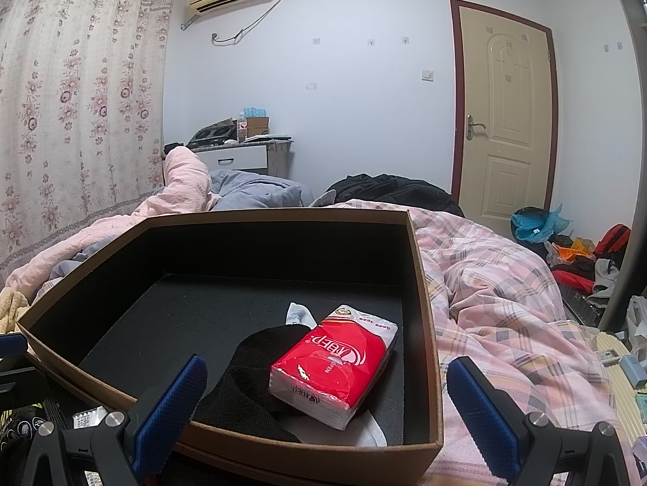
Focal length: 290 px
Toward the brown cardboard tray at pixel (x=424, y=295), the red tissue pack at pixel (x=333, y=371) needs a camera-frame move of 5.2 centimeters right, 4.5 centimeters up and 0.5 centimeters back.
toward the black sock at pixel (x=251, y=398), the camera-relative depth direction for the door at pixel (x=504, y=113): closer
For the black sock at pixel (x=251, y=398) to get to the brown cardboard tray at pixel (x=424, y=295), it must be dragged across the image to the right.
If the robot picked up the black sock at pixel (x=251, y=398), it would carry it to the door at pixel (x=504, y=113) by moving it to the right in the frame.
the on-screen vertical direction for getting the door at pixel (x=504, y=113) to the red tissue pack at pixel (x=333, y=371) is down
Along the image's vertical axis, the black sock at pixel (x=251, y=398) is displaced from the brown cardboard tray at pixel (x=424, y=295) in this direction: down.
